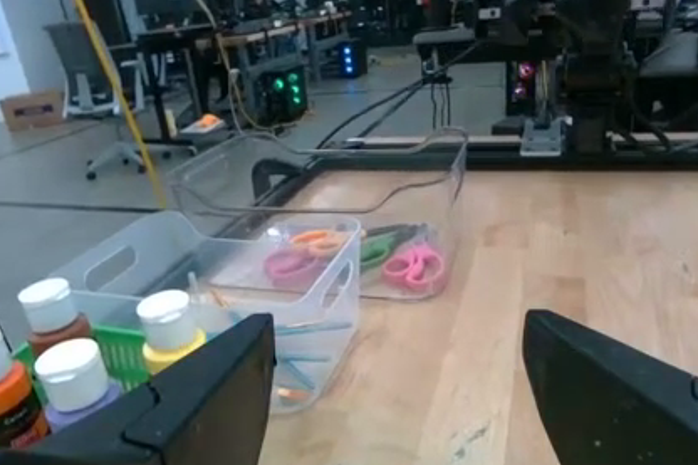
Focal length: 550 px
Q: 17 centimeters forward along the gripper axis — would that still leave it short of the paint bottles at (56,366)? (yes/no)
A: No.
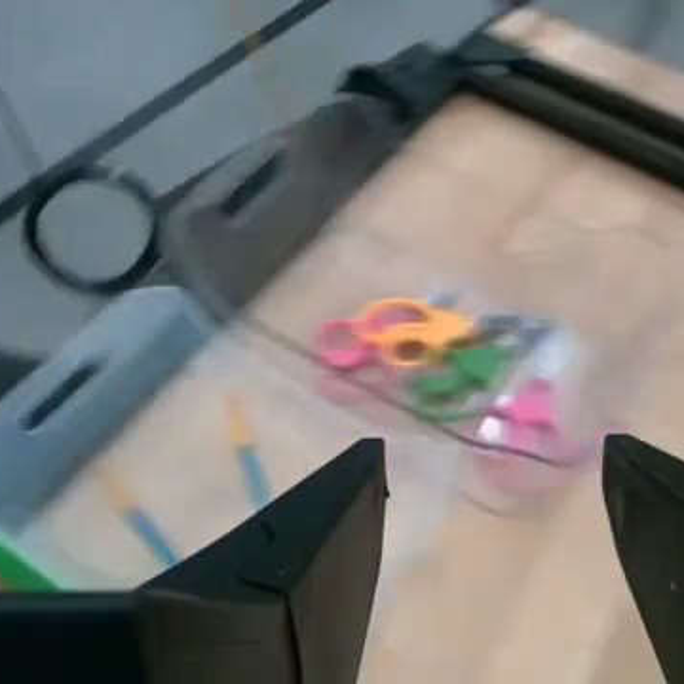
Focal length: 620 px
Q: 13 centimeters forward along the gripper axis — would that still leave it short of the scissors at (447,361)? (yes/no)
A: Yes.
